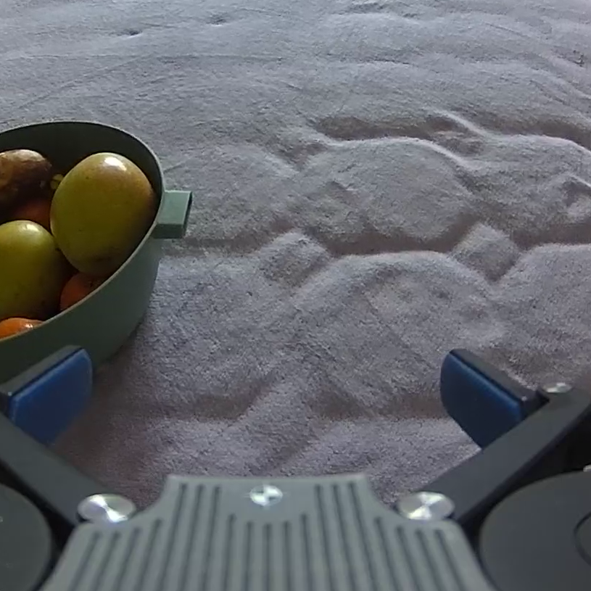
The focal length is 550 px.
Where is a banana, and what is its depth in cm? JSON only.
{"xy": [7, 178], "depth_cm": 32.6}
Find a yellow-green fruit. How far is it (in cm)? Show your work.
Pixel: (104, 204)
Endpoints: (62, 251), (140, 169)
Size in pixels = √((140 − 62)² + (251 − 169)²) = 113 px
Physical size ≈ 6.5 cm
Distance = focal length × physical size / size in pixels = 550 × 6.5 / 113 = 31.6 cm
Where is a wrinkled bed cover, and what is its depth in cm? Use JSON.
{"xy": [447, 106], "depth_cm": 43.7}
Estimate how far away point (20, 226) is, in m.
0.311
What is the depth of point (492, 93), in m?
0.441
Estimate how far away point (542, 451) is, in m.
0.069
